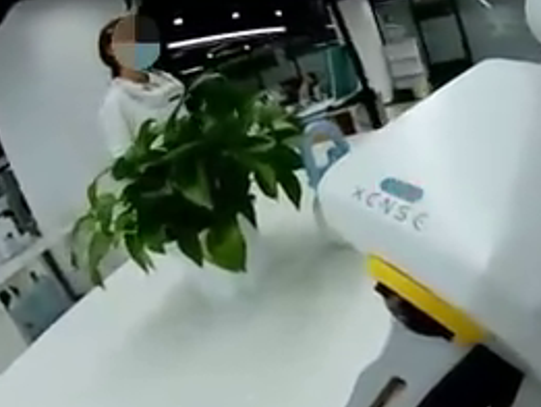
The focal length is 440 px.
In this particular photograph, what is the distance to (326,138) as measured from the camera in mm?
700

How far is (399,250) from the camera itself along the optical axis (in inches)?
2.64

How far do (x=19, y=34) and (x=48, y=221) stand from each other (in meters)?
1.41

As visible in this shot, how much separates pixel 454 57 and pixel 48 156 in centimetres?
495.3

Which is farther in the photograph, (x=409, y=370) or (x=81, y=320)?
(x=81, y=320)

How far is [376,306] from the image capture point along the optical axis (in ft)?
1.71

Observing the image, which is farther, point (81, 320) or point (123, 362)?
point (81, 320)

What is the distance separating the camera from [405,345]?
127 mm

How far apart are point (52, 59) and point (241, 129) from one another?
265.4 centimetres

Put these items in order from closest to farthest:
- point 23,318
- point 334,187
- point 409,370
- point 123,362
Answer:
point 334,187, point 409,370, point 123,362, point 23,318

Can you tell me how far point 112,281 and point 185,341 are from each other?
1.689 ft

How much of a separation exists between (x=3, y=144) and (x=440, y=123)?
3624mm

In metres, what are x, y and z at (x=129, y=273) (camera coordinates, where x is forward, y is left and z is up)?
(1.064, 0.360, -0.162)

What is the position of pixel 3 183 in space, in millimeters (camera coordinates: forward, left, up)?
(4282, 2992, 396)

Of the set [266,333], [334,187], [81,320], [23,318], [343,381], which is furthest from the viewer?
[23,318]

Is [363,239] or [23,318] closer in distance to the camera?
[363,239]

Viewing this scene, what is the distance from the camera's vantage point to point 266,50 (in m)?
5.15

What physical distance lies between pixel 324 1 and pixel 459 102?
2.26 m

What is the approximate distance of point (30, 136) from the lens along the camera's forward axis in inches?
111.19

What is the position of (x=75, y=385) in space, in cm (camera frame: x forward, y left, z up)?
(62.0, 32.7, -27.4)

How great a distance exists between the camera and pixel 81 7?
2.78 metres

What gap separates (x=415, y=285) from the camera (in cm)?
6.8

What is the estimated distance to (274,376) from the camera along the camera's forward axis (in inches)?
18.18
